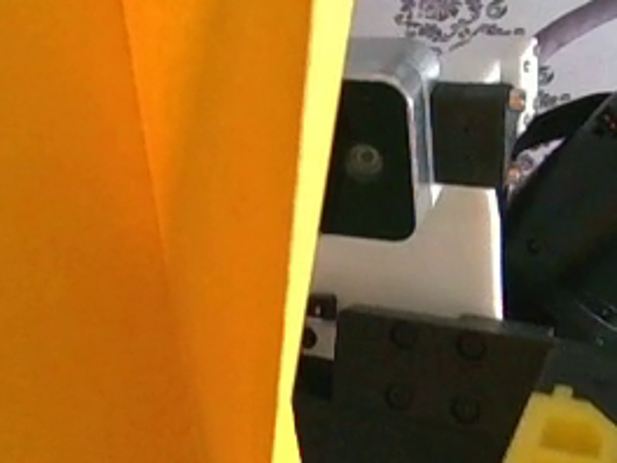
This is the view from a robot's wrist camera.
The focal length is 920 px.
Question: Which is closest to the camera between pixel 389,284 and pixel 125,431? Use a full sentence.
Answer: Of pixel 389,284 and pixel 125,431, the shallower in depth is pixel 125,431.

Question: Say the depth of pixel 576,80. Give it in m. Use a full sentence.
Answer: The range from the camera to pixel 576,80 is 0.684 m.

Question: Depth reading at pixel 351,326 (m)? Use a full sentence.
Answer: In this image, the depth of pixel 351,326 is roughly 0.223 m.

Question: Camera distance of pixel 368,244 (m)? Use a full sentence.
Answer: The range from the camera to pixel 368,244 is 0.231 m.

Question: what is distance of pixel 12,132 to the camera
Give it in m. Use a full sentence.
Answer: Pixel 12,132 appears at a camera distance of 0.146 m.

